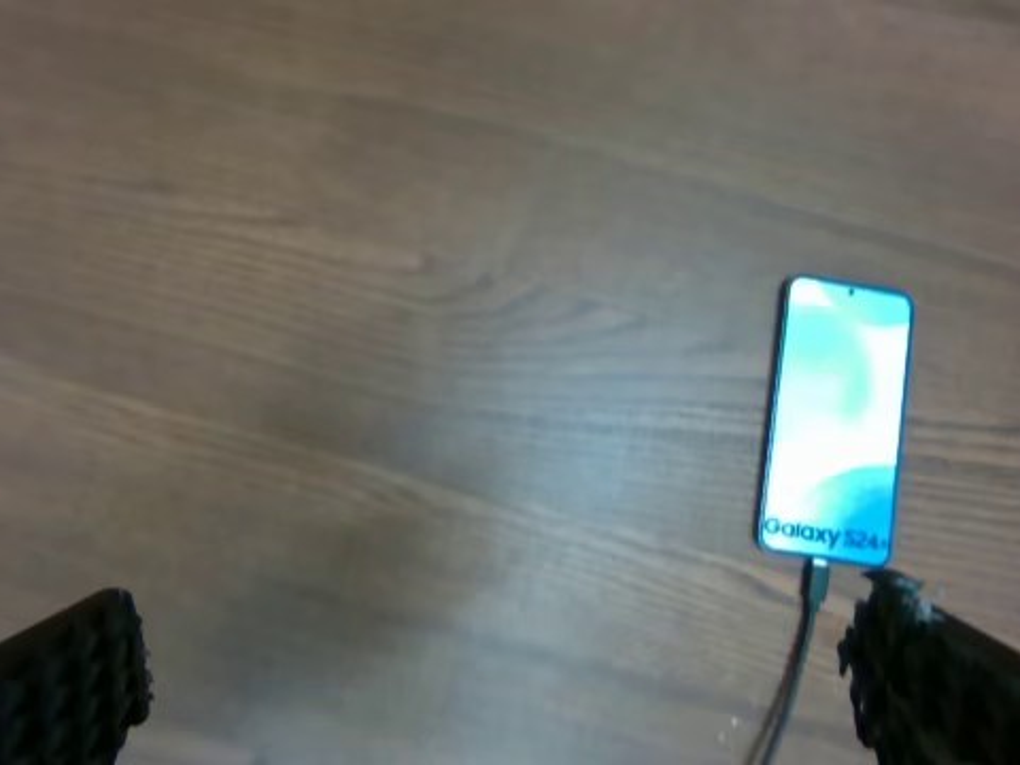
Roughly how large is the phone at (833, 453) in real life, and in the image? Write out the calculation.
Real size ≈ 15.5 cm
Endpoints: (821, 558), (853, 286)
Size in pixels = √((853 - 821)² + (558 - 286)²) = 274 px
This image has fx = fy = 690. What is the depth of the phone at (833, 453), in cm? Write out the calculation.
Distance = focal length × real size / size in pixels = 690 × 15.5 / 274 = 39.0 cm
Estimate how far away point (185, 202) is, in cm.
39.4
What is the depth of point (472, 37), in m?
0.41
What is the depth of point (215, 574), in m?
0.37
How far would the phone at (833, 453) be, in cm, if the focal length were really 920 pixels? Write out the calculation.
Distance = focal length × real size / size in pixels = 920 × 15.5 / 274 = 52.0 cm
